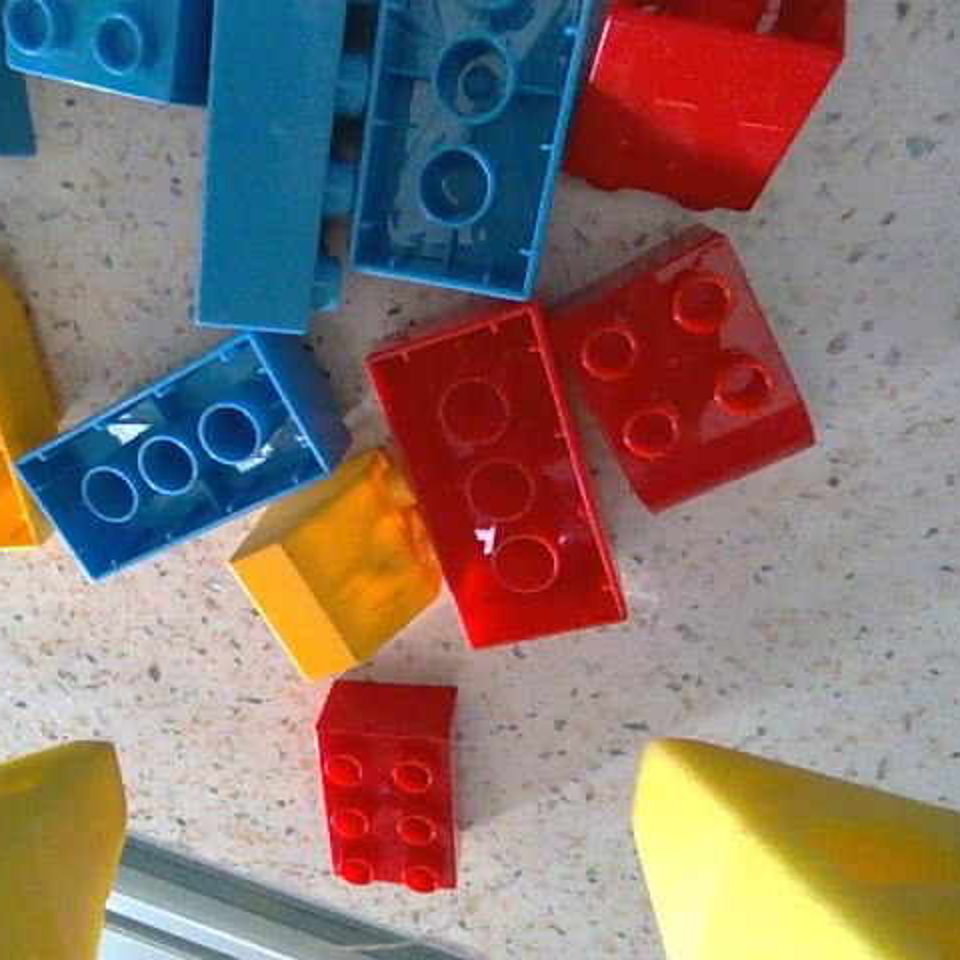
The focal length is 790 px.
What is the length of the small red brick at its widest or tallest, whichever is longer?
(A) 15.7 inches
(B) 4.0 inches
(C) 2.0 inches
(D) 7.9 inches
(C)
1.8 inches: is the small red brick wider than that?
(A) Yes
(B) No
(B)
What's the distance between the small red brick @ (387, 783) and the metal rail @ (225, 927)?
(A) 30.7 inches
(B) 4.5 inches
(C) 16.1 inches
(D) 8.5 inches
(B)
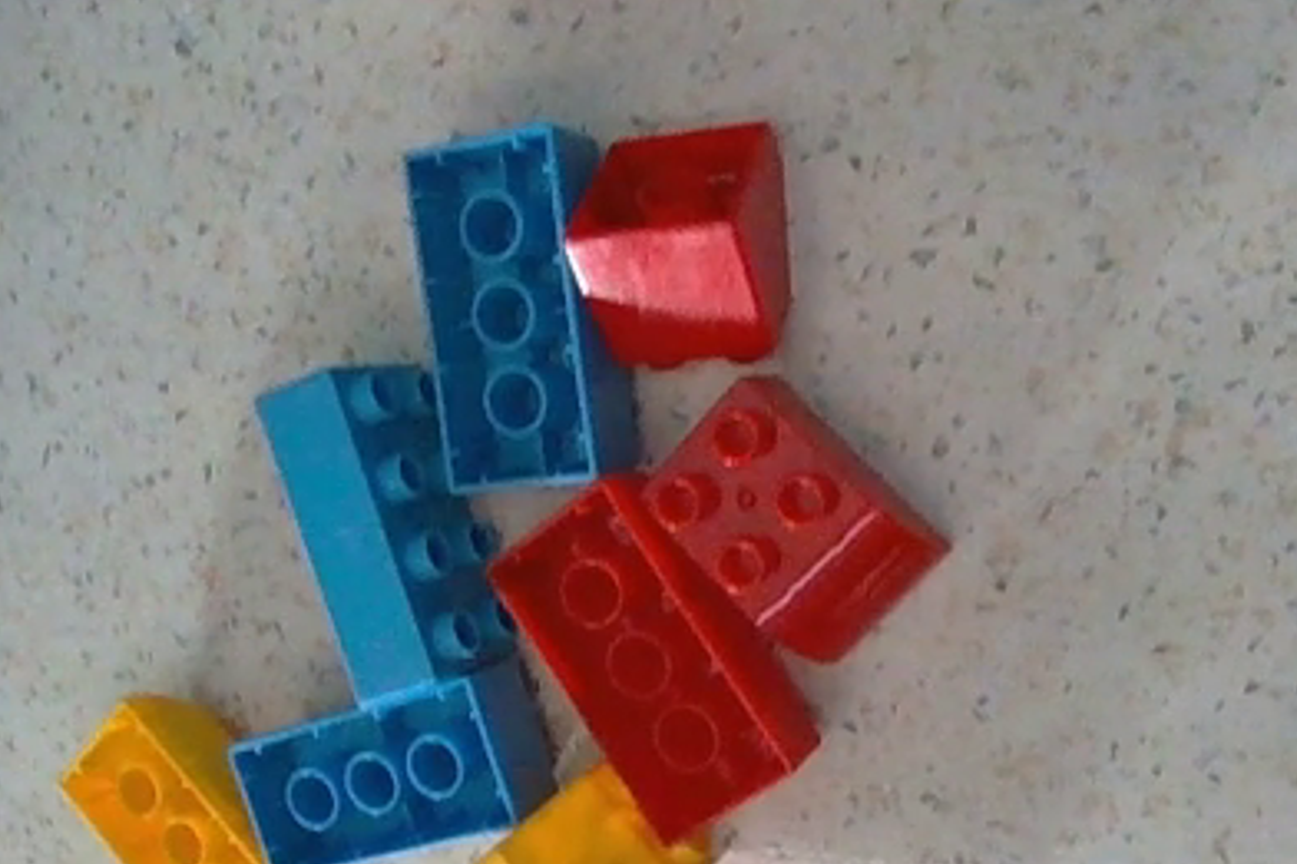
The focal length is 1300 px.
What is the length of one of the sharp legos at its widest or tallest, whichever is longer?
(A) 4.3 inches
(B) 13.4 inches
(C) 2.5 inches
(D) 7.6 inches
(C)
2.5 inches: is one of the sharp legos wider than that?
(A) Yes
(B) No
(B)
